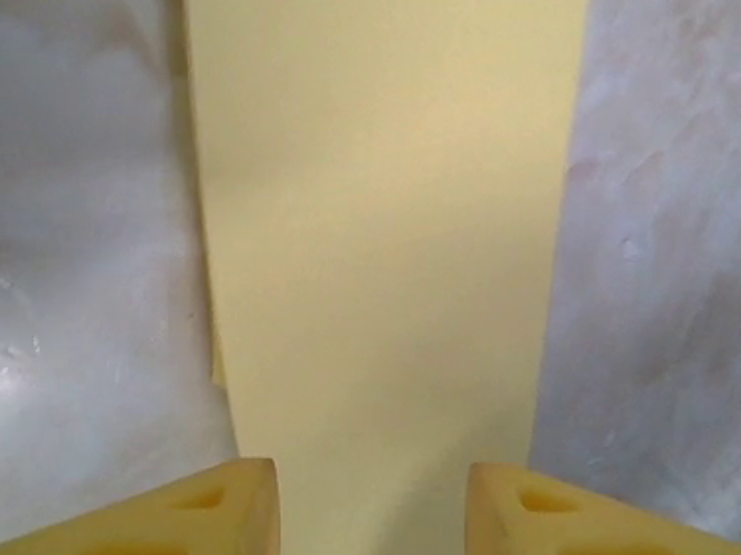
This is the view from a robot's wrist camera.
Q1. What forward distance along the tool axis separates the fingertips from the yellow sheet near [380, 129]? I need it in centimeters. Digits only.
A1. 7.2

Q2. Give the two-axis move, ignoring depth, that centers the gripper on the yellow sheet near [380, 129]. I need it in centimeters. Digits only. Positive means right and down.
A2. 0.1, -2.2

